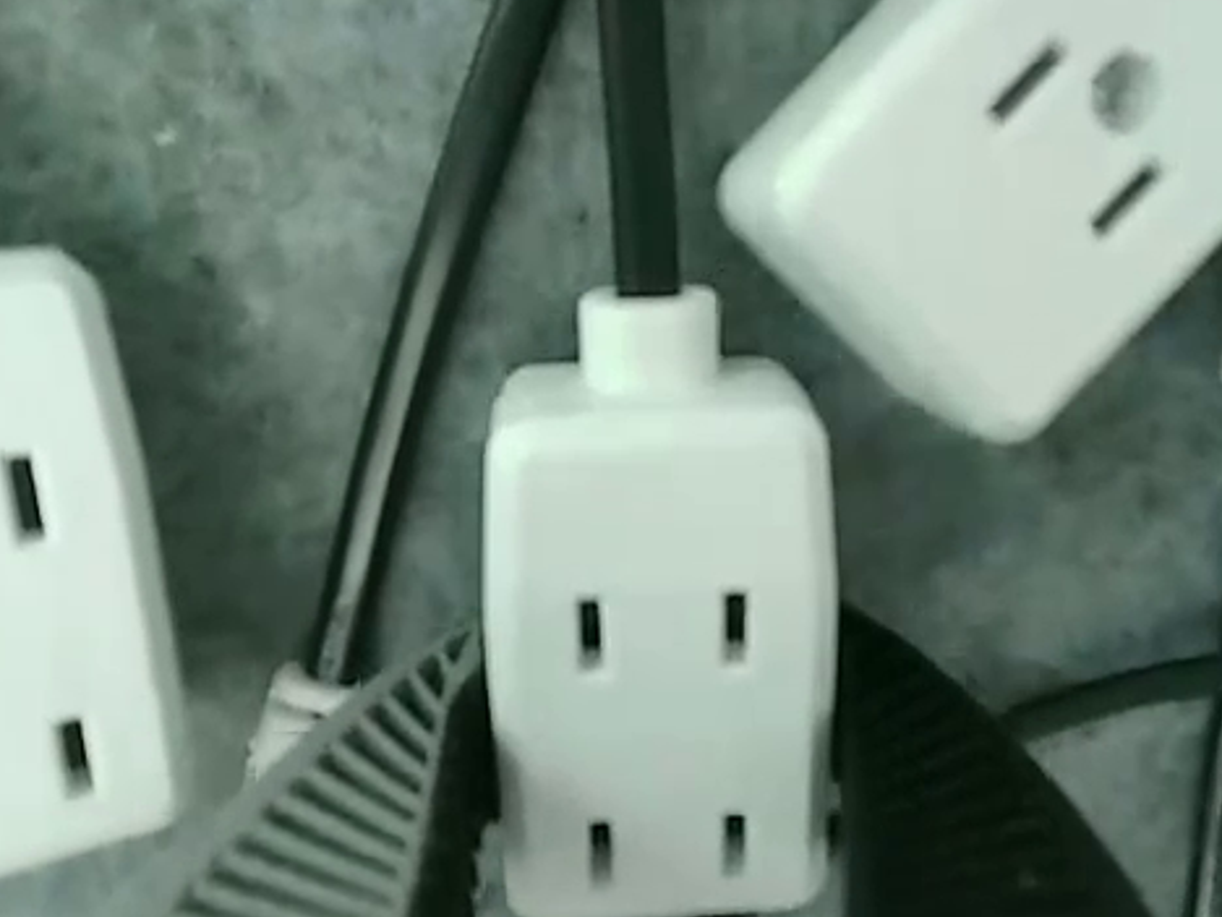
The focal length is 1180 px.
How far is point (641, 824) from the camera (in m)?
0.102
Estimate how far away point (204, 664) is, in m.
0.120
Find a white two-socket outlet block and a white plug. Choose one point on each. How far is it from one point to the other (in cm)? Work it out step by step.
White two-socket outlet block: at (9, 675), depth ≈ 9.2 cm
White plug: at (659, 549), depth ≈ 9.4 cm
Difference across the image ≈ 5.1 cm
Depth difference = 9.4 - 9.2 = 0.2 cm
Total distance = √(difference across the image² + depth difference²) = √(5.1² + 0.2²) = 5.1 cm
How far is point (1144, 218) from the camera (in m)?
0.088
